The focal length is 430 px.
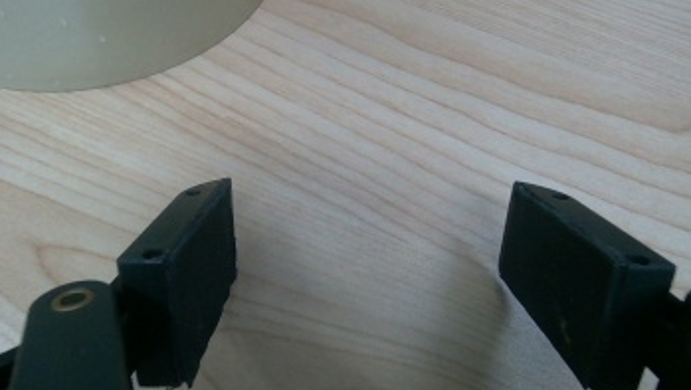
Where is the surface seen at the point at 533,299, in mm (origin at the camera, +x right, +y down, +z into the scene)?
(36, 20, 84)

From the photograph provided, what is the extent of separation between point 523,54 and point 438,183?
0.062 meters

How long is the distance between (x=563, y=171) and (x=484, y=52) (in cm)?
4.9

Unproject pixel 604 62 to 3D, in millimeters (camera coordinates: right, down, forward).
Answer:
(88, -45, 150)

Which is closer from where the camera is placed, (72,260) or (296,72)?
(72,260)

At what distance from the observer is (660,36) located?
158 mm

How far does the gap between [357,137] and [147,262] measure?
0.078m

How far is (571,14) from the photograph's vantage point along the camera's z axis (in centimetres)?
16.0

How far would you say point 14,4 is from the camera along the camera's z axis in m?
0.098

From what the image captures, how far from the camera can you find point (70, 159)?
116mm

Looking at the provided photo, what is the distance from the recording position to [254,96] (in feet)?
0.430

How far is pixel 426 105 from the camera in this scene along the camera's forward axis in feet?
0.441

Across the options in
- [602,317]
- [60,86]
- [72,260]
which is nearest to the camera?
[602,317]

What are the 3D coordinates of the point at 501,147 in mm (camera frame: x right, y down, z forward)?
(46, -14, 130)

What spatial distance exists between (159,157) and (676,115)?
6.30 inches

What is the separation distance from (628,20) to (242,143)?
147 millimetres

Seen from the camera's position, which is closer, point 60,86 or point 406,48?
point 60,86

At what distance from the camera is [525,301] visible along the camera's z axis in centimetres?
8.6

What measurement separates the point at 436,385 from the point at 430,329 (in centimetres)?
1.2

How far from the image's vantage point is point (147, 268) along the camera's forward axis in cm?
6.1

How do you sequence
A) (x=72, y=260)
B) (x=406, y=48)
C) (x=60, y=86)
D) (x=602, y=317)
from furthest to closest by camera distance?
1. (x=406, y=48)
2. (x=60, y=86)
3. (x=72, y=260)
4. (x=602, y=317)

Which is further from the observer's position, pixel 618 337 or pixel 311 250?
pixel 311 250

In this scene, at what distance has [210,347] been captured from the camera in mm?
97
